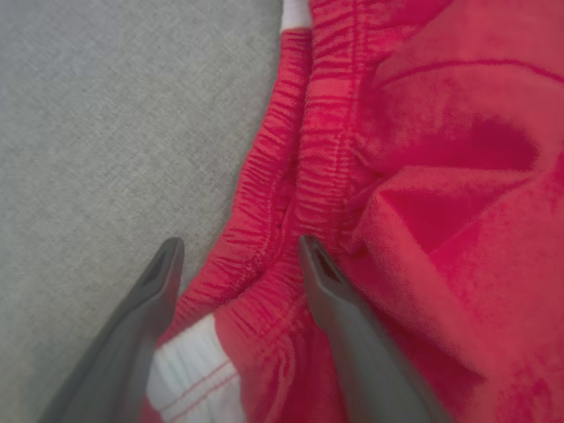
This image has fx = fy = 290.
Q1. depth of the point at [79, 110]
Report lengths in millimeters. Number only.
A1. 107

Q2. From where this photo was taken, how far away is the point at [169, 307]? Report lengths in millimeters. Number only.
A2. 79

Q3. What's the z-distance of the point at [102, 362] from the camera? Report lengths in millimeters. Number only.
A3. 54

Q4. Where along the depth axis is the point at [341, 154], counting from the camera? Report lengths in millimeters. Number only.
A4. 105

Q5. At what distance from the camera does the point at [29, 114] appear? Report lengths in millimeters. Number only.
A5. 103

Q6. Need depth of the point at [142, 247] from the camera. Report lengths in millimeters. Number only.
A6. 105

Q7. Tell me if the point at [168, 308] is nearer to the camera than 200 millimetres. (yes/no)
A7. yes

